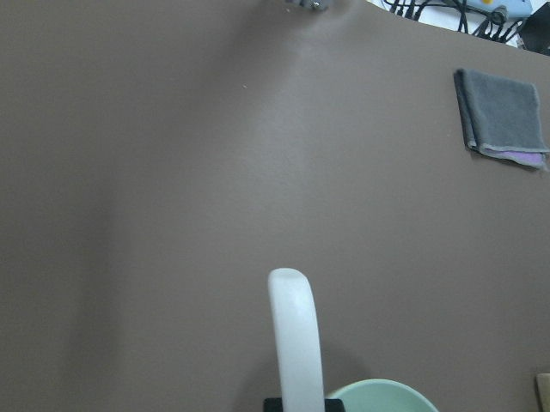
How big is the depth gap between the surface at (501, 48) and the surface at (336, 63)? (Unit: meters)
About 0.116m

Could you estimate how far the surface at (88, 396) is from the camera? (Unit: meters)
About 0.274m

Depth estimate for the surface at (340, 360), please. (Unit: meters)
About 0.340m

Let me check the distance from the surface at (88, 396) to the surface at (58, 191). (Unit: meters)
About 0.153m

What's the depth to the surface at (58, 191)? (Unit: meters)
About 0.314m

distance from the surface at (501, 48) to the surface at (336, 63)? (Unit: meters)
About 0.288m

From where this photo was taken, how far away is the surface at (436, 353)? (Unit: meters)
About 0.371m

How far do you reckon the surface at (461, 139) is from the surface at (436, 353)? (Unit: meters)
About 0.255m

